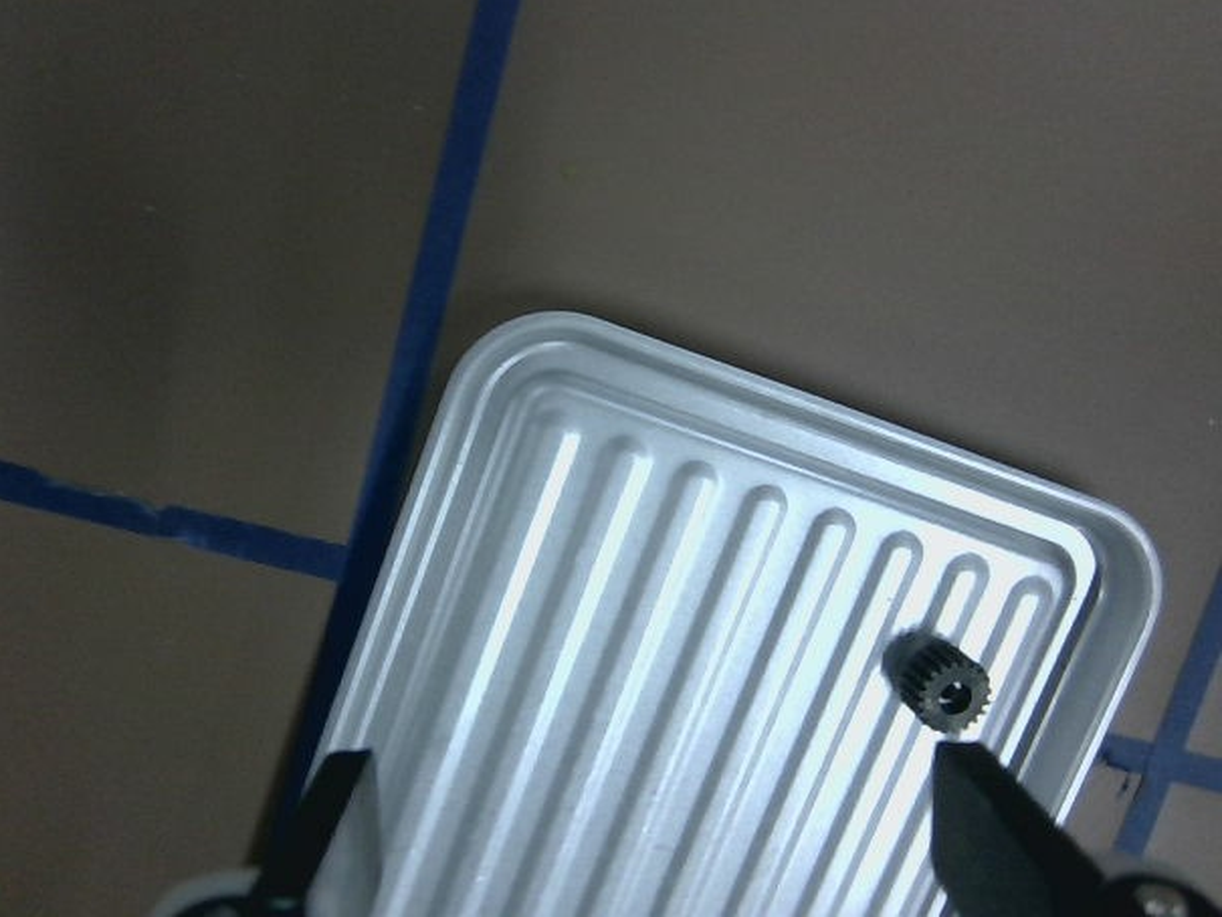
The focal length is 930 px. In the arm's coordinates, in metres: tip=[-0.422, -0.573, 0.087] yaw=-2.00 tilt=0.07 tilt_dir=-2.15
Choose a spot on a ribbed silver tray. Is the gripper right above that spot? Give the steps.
Ribbed silver tray: pixel (623, 703)
Going straight down, the gripper lands at: (602, 618)
Gap right in the image ~ 0.005 m
Gap up in the image ~ -0.024 m
Image right, in the arm's axes = (cos(yaw), sin(yaw)) = (cos(-2.00), sin(-2.00)) = (-0.416, -0.909)
Image up, in the arm's axes = (-sin(yaw), cos(yaw)) = (0.909, -0.416)
Move = gap right * image right + gap up * image up = 0.005 * (-0.416, -0.909) + (-0.024) * (0.909, -0.416) = (-0.024, 0.005) m
New position = tip + move = (-0.422, -0.573) + (-0.024, 0.005) = (-0.446, -0.568) m
Length of the move = sqrt((-0.024)**2 + 0.005**2) = 0.025 m
Lined up (within 0.02 m)? 0.025 >= 0.02, so no
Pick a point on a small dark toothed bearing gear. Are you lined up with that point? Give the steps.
Small dark toothed bearing gear: pixel (936, 679)
Going straight down, the gripper lands at: (602, 618)
Gap right in the image ~ 0.086 m
Gap up in the image ~ -0.017 m
Image right, in the arm's axes = (cos(yaw), sin(yaw)) = (cos(-2.00), sin(-2.00)) = (-0.416, -0.909)
Image up, in the arm's axes = (-sin(yaw), cos(yaw)) = (0.909, -0.416)
Move = gap right * image right + gap up * image up = 0.086 * (-0.416, -0.909) + (-0.017) * (0.909, -0.416) = (-0.051, -0.071) m
New position = tip + move = (-0.422, -0.573) + (-0.051, -0.071) = (-0.473, -0.644) m
Length of the move = sqrt((-0.051)**2 + (-0.071)**2) = 0.087 m
Lined up (within 0.02 m)? 0.087 >= 0.02, so no
